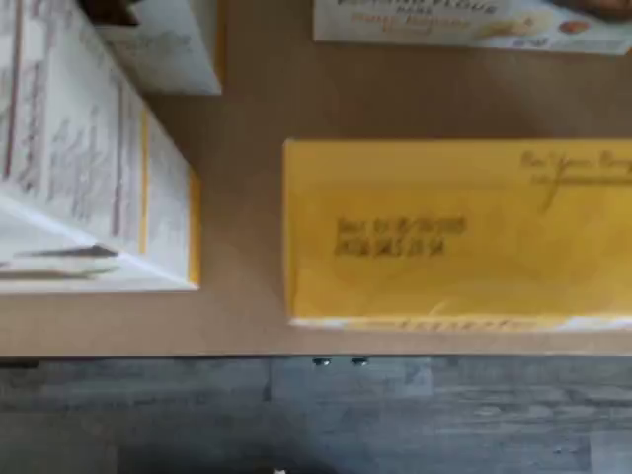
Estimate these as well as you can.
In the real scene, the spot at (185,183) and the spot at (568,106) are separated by 19 centimeters, point to point.
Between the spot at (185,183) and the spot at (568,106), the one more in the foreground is the spot at (185,183).
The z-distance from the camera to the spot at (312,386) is 100 centimeters.
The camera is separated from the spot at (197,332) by 28 centimeters.
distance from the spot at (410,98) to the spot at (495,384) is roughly 80 centimeters
